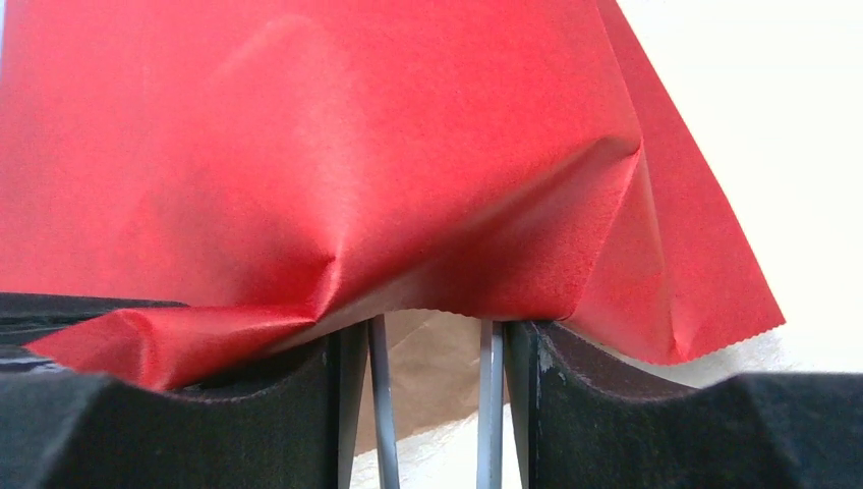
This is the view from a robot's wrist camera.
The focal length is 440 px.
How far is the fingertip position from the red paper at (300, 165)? 8.0 cm.
